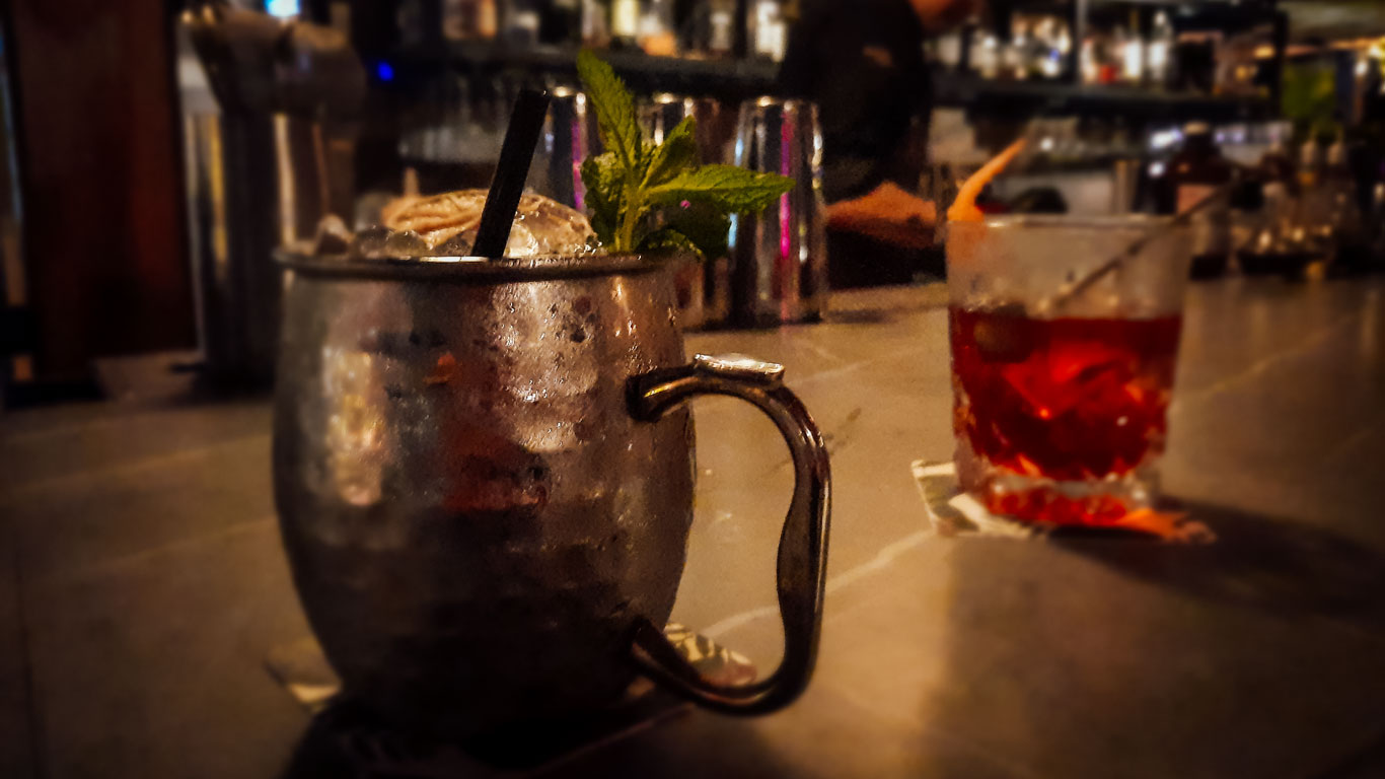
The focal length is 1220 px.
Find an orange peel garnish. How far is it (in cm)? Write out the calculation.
Position in the image: (979, 184)
Edges: (952, 220), (1020, 139)
Apparent span = √((1020 − 952)² + (220 − 139)²) = 106 px
True span ≈ 3.2 cm
Distance = focal length × true span ÷ apparent span = 1220 × 3.2 ÷ 106 = 36.8 cm
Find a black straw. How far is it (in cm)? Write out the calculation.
Position in the image: (511, 173)
Edges: (485, 256), (536, 90)
Apparent span = √((536 − 485)² + (256 − 90)²) = 174 px
True span ≈ 4.4 cm
Distance = focal length × true span ÷ apparent span = 1220 × 4.4 ÷ 174 = 30.9 cm
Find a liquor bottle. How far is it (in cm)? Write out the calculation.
Position in the image: (1196, 188)
Edges: (1191, 122), (1212, 276)
Apparent span = √((1212 − 1191)² + (276 − 122)²) = 155 px
True span ≈ 18.6 cm
Distance = focal length × true span ÷ apparent span = 1220 × 18.6 ÷ 155 = 146.4 cm
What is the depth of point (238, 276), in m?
0.89
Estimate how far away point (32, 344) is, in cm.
157.6
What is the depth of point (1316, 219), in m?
1.44
